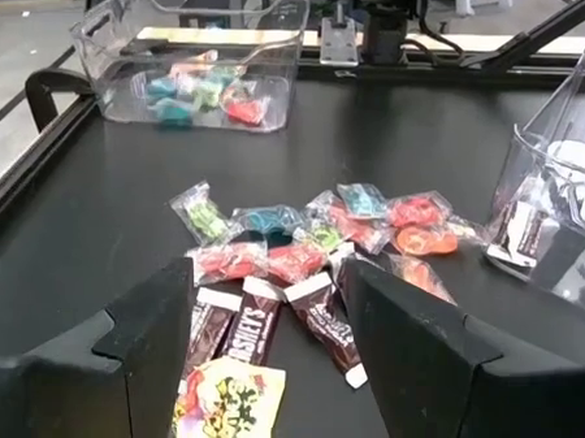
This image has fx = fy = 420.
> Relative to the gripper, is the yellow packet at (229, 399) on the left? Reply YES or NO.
YES
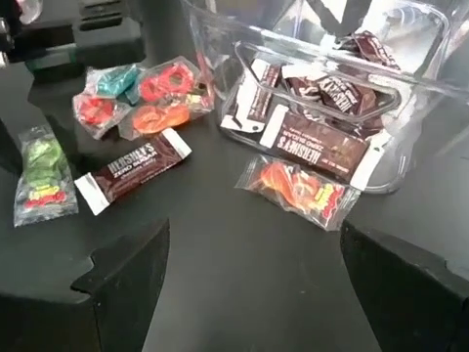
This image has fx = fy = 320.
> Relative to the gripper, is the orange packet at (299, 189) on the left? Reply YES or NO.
NO
